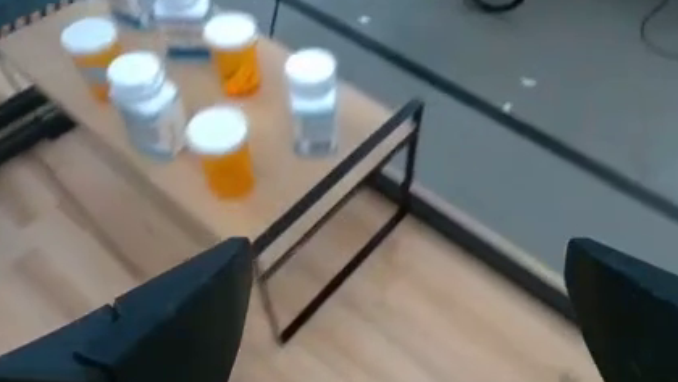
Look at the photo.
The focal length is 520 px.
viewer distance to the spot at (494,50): 2.07 m
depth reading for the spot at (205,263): 0.09 m
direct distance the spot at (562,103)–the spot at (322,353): 1.70 m
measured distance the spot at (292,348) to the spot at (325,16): 1.90 m
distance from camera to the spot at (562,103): 1.90 m
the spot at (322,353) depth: 0.51 m
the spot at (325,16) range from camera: 2.20 m
